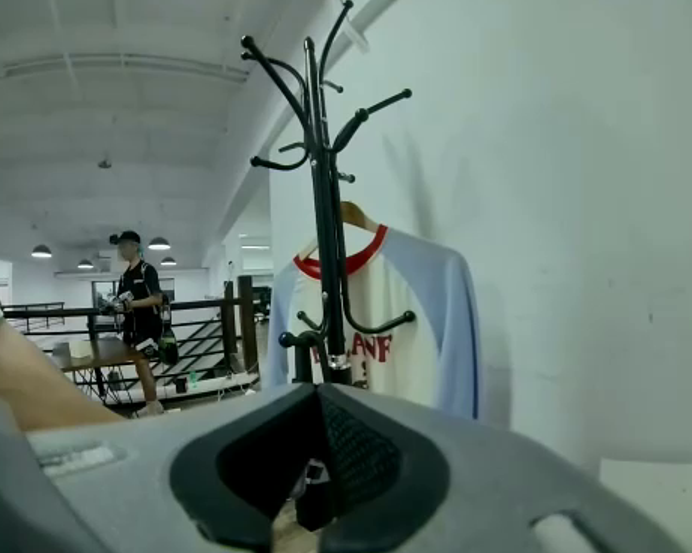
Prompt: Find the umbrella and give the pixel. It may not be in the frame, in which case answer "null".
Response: null

Prompt: Where along the depth axis is the rack seen at 319,187, counting from the camera in cm? Just the number. It may not be in the frame, in which case answer "null".
Response: 40

Prompt: Could you tell me how far apart the point at 179,158 and the point at 408,350 really are in cm? Just the number.
Response: 447

